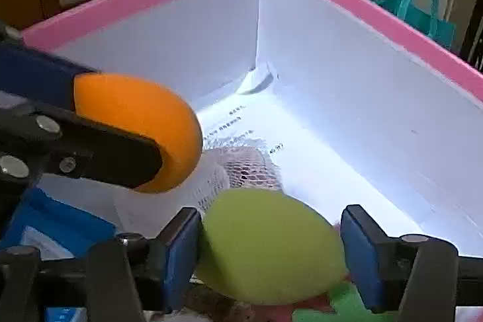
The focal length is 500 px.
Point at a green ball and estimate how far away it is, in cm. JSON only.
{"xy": [267, 250], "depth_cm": 14.0}
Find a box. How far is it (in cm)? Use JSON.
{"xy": [362, 110], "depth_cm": 26.5}
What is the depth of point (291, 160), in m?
0.298
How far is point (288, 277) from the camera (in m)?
0.141
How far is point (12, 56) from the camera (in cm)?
15.6
